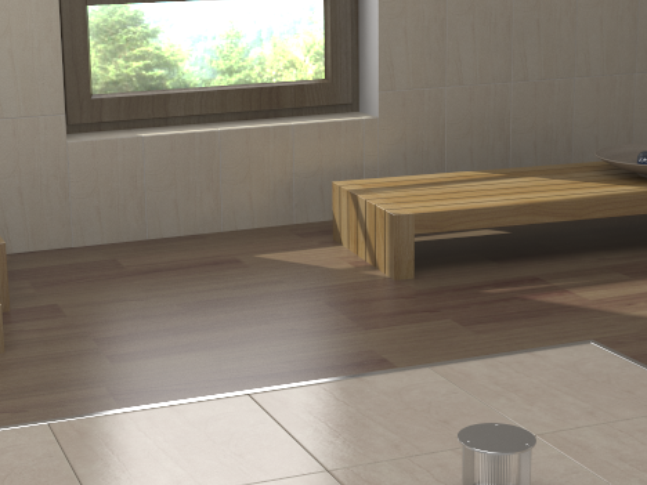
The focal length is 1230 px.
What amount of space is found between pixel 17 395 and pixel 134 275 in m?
1.15

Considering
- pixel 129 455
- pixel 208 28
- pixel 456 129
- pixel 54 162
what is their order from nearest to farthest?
pixel 129 455 < pixel 54 162 < pixel 208 28 < pixel 456 129

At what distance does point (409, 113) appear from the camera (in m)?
4.98

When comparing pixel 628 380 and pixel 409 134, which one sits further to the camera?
pixel 409 134

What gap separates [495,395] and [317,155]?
2004 mm

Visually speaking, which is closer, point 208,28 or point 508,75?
point 208,28

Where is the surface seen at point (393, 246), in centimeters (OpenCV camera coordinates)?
(22, 1, 404)

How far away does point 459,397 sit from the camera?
302 centimetres

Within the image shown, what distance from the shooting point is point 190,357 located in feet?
10.9

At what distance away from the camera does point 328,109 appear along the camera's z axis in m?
5.03

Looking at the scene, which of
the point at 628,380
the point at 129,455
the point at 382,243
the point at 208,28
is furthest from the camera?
the point at 208,28

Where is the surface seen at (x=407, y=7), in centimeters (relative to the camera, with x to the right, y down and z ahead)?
(33, -93, 487)

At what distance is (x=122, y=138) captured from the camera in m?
4.52

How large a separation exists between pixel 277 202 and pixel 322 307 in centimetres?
114

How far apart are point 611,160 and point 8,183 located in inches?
85.6

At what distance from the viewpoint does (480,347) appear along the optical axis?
3.39 m

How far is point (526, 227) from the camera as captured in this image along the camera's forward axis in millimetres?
4782

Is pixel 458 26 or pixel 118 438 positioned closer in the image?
pixel 118 438

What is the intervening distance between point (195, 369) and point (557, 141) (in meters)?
2.57

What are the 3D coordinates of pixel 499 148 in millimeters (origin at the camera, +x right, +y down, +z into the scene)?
(727, -392, 5177)

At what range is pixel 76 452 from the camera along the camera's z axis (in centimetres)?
268

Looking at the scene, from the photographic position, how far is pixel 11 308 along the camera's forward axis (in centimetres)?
376

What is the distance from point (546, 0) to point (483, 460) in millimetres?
3110
